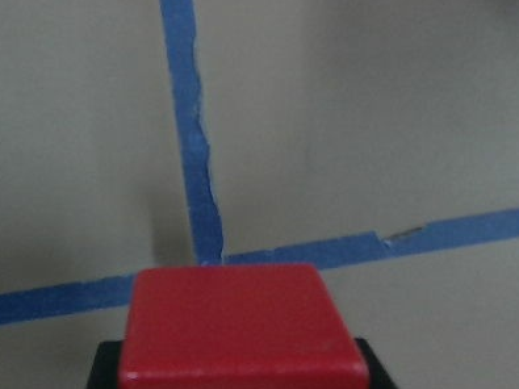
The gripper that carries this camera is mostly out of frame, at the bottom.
what is distance of the red block at [242, 372] to the camera -> 124 mm
Which vertical adjustment, up or down in the camera picture, aims the jaws straight at the red block at [242, 372]? -> up
